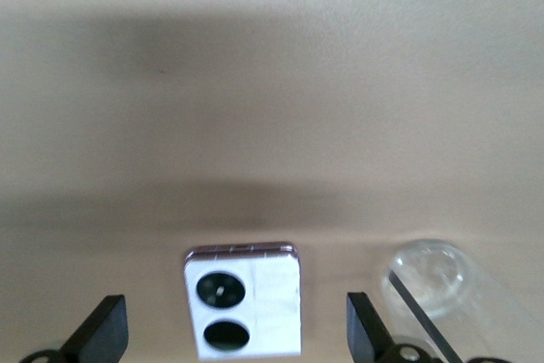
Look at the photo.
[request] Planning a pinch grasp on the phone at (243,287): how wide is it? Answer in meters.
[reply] The width across the phone at (243,287) works out to 0.074 m.
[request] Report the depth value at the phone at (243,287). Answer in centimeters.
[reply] Looking through the camera, the phone at (243,287) is about 24.2 cm away.
